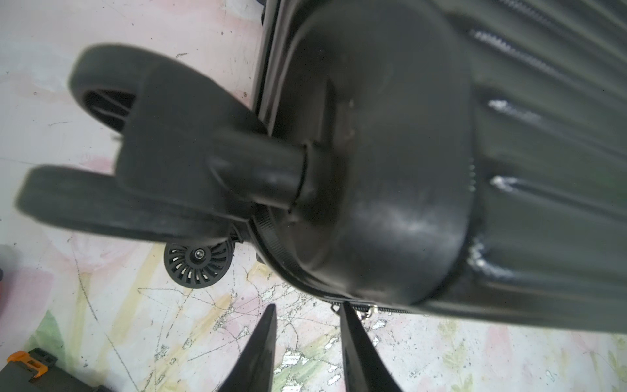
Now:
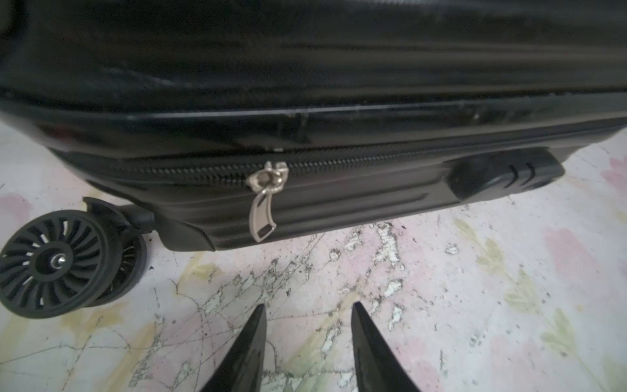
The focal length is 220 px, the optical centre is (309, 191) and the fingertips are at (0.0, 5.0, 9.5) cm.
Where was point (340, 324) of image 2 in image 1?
[339, 336]
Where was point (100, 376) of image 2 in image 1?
[197, 317]
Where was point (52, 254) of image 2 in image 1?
[196, 250]
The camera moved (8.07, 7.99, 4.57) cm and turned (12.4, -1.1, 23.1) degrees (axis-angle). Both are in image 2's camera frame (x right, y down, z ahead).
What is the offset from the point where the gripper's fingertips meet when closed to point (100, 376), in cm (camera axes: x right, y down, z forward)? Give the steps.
In image 1: (197, 317)
Lens distortion: small
With the camera's turn undone = (197, 317) rotated by (-12.4, 1.1, -23.1) degrees = (261, 431)
Shift in x = 261 - 100 = 161 px
Pixels from centre = 261 - 309 = -48 px
Depth = (focal length * move right - pixels from centre * move ahead) / shift = (220 * 8.07 - (-48) * 4.57) / 161 = (1775.4 - (-219.36)) / 161 = 1994.76 / 161 = 12.4 cm
Right of the camera ~ -11.9 cm
Down from the camera ~ 9.8 cm
Offset = (right, down, depth) - fingertips = (-11.9, 9.8, 12.4) - (0.0, 5.0, 9.5) = (-11.9, 4.8, 2.9) cm
Is that point where the fingertips would close? no
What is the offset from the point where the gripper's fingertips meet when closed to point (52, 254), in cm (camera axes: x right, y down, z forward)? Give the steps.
In image 1: (196, 250)
Lens distortion: small
With the camera's turn undone = (196, 250) rotated by (-12.4, 1.1, -23.1) degrees = (234, 348)
Shift in x = 234 - 52 = 182 px
Pixels from centre = 234 - 309 = -75 px
Depth = (focal length * move right - pixels from centre * move ahead) / shift = (220 * 8.07 - (-75) * 4.57) / 182 = (1775.4 - (-342.75)) / 182 = 2118.15 / 182 = 11.6 cm
Right of the camera ~ -13.6 cm
Down from the camera ~ 3.1 cm
Offset = (right, down, depth) - fingertips = (-13.6, 3.1, 11.6) - (0.0, 5.0, 9.5) = (-13.6, -1.9, 2.1) cm
Is that point where the fingertips would close? no
